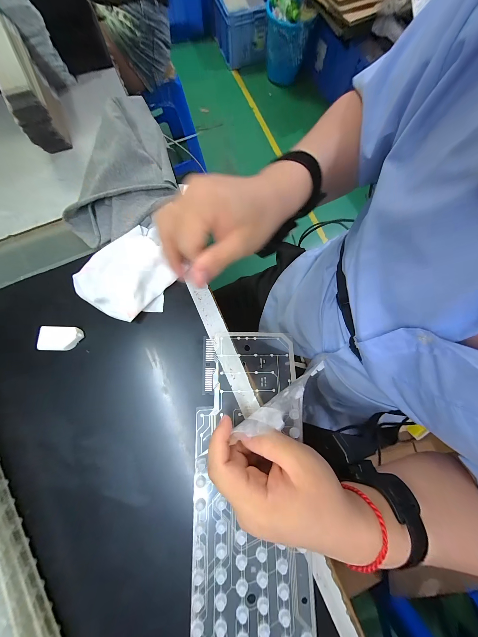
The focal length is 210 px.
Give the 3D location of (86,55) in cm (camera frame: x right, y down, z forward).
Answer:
(-20.7, -35.6, 29.0)

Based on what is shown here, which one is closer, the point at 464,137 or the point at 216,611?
the point at 464,137

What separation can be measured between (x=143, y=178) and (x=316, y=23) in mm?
2105

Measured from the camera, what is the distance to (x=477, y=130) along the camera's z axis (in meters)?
0.135

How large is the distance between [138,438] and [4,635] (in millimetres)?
156

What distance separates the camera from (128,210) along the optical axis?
25.8 cm

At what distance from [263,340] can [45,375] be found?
9.56 inches

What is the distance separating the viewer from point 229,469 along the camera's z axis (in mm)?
157

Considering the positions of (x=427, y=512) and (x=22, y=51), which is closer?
(x=427, y=512)

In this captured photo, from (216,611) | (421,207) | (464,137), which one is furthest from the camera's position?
(216,611)

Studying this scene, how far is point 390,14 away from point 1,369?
210.5 cm

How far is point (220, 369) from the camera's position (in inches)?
9.21

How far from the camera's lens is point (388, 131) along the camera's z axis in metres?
0.210

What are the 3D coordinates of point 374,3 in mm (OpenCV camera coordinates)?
(673, -1565, 1064)

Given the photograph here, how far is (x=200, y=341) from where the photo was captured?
0.788ft

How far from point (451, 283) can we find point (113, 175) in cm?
35.9

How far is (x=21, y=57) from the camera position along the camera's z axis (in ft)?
0.793

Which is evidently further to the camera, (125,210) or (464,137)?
(125,210)

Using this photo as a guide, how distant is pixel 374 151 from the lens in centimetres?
23.1

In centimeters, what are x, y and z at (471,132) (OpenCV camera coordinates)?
(15.0, -12.0, 13.8)

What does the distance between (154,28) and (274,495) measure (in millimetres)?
1218

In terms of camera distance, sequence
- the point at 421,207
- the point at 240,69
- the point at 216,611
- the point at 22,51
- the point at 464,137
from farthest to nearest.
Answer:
the point at 240,69 > the point at 22,51 > the point at 216,611 > the point at 421,207 > the point at 464,137

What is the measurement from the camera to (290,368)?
0.248 meters
